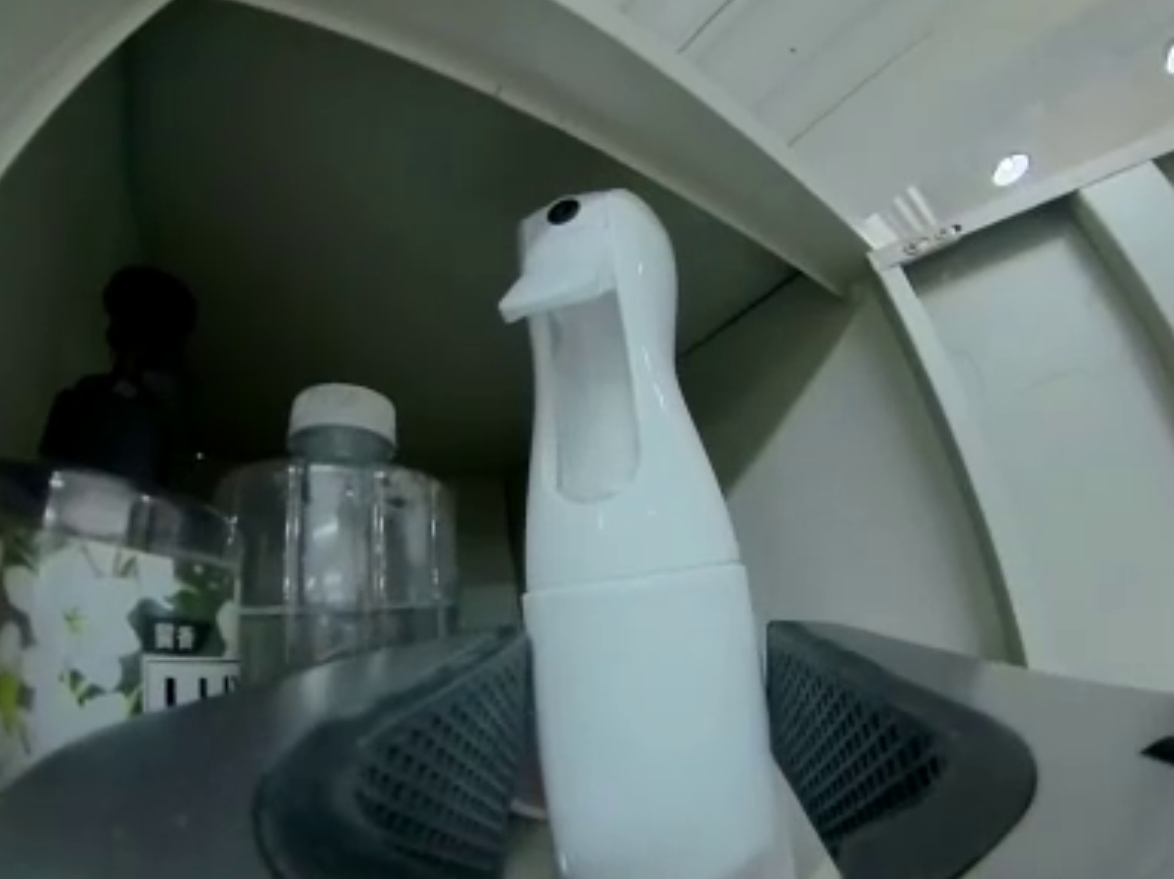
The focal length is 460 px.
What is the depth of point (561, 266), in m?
0.097
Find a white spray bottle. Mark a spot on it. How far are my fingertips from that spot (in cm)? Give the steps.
Where the fingertips would meet: at (682, 627), depth: about 11.0 cm
White spray bottle: at (670, 837), depth: about 7.0 cm
Forward = object depth - fingertip depth = 7.0 - 11.0 = -4.0 cm
Right of the fingertips: about -0.4 cm
Down from the fingertips: about 2.8 cm
Distance = sqrt(forward^2 + right^2 + down^2) = sqrt((-4.0)^2 + (-0.4)^2 + 2.8^2) = 4.9 cm
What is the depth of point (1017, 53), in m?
0.832
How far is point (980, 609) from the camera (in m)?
0.149
